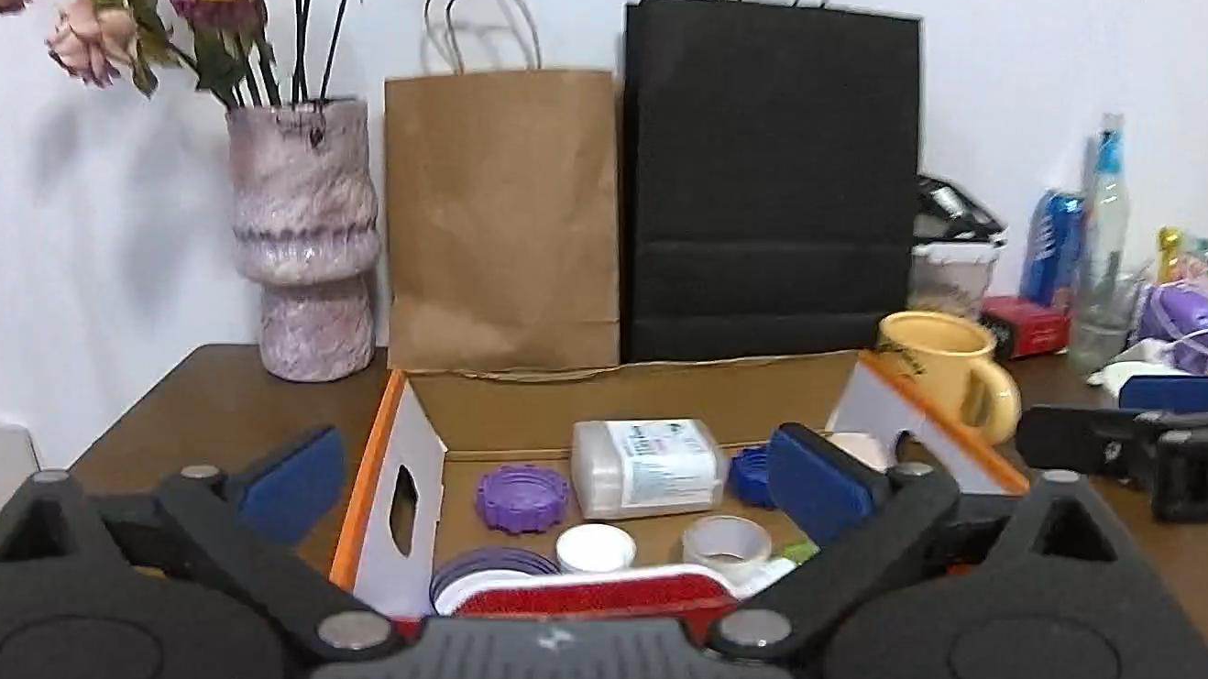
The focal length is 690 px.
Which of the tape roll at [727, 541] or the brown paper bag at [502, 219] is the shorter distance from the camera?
The tape roll.
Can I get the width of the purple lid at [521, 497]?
Roughly 6cm.
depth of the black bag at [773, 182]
Roughly 54cm.
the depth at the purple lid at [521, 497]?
Roughly 38cm.
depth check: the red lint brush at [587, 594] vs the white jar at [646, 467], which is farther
The white jar.
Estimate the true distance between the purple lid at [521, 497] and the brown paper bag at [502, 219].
Roughly 27cm.
